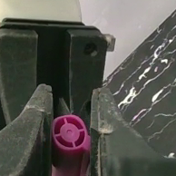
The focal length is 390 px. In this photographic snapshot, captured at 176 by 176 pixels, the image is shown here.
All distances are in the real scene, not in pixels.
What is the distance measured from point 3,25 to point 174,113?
40.7 centimetres

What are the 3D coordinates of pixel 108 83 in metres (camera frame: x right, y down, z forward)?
(0.038, -0.009, 0.735)

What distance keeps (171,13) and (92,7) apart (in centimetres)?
15.7

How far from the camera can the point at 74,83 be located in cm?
21.4

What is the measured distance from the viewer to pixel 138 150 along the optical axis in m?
0.085

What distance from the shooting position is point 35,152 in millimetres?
88

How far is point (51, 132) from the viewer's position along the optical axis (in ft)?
0.357

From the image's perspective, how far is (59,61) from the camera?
0.731 ft

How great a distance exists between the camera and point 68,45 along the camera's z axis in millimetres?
213

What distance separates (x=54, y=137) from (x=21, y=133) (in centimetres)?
1.6

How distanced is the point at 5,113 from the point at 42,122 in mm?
101

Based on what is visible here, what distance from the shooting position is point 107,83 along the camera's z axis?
2.412 ft

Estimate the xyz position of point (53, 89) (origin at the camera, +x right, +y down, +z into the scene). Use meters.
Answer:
(-0.020, 0.000, 0.227)

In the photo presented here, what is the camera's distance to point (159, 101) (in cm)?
60.9

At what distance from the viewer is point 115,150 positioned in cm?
8.6

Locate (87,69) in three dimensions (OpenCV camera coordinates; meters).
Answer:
(0.000, -0.011, 0.216)
